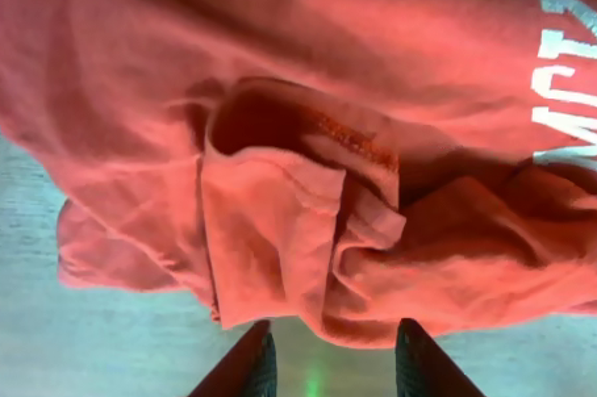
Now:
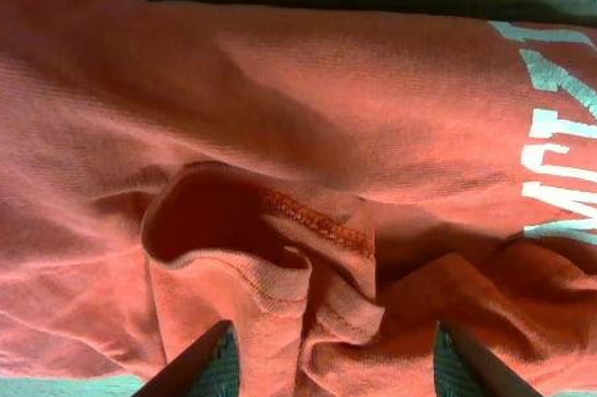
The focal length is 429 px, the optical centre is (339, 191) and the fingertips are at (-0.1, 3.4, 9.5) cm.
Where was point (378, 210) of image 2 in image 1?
[402, 132]
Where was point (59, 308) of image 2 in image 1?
[127, 213]
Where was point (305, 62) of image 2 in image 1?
out of view
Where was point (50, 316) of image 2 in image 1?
[119, 219]
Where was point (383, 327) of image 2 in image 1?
[404, 237]
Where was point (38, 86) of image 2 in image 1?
[130, 0]
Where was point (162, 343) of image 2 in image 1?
[208, 255]
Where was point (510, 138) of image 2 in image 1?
[521, 60]
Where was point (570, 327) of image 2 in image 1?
[570, 241]
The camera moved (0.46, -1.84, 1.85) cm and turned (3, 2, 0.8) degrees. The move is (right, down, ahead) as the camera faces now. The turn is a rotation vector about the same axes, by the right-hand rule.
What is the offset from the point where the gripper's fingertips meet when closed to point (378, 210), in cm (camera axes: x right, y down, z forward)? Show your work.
In image 1: (402, 132)
Lens distortion: small
Corrected for the turn = (402, 132) rotated by (-3, -2, -0.8) degrees = (386, 154)
Parallax in y = 154 − 210 = -56 px
Pixels from centre = 154 − 191 = -37 px
Depth = (focal length × move down − pixels from centre × move ahead) ÷ parallax = (429 × (-1.84) − (-37) × 1.85) ÷ (-56) = (-789.36 − (-68.45)) ÷ (-56) = -720.91 ÷ (-56) = 12.9 cm
Right of the camera = (x − centre x) × depth ÷ focal length = (378 − 339) × 12.9 ÷ 429 = 1.2 cm
Down from the camera = (y − centre y) × depth ÷ focal length = (210 − 191) × 12.9 ÷ 429 = 0.6 cm
From the fingertips = (right, down, depth) − fingertips = (1.2, 0.6, 12.9) − (-0.1, 3.4, 9.5) = (1.3, -2.8, 3.4) cm
Would closing now pinch that exact spot? no
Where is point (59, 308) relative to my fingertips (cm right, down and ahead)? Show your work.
In image 1: (127, 213)
Lens distortion: small
Corrected for the turn = (127, 213) rotated by (-3, -2, -0.8) degrees = (108, 239)
Parallax in y = 239 − 308 = -69 px
Pixels from centre = 239 − 191 = 48 px
Depth = (focal length × move down − pixels from centre × move ahead) ÷ parallax = (429 × (-1.84) − 48 × 1.85) ÷ (-69) = (-789.36 − 88.8) ÷ (-69) = -878.16 ÷ (-69) = 12.7 cm
Right of the camera = (x − centre x) × depth ÷ focal length = (59 − 339) × 12.7 ÷ 429 = -8.3 cm
Down from the camera = (y − centre y) × depth ÷ focal length = (308 − 191) × 12.7 ÷ 429 = 3.5 cm
From the fingertips = (right, down, depth) − fingertips = (-8.3, 3.5, 12.7) − (-0.1, 3.4, 9.5) = (-8.2, 0.1, 3.2) cm
Would closing now pinch that exact spot? no
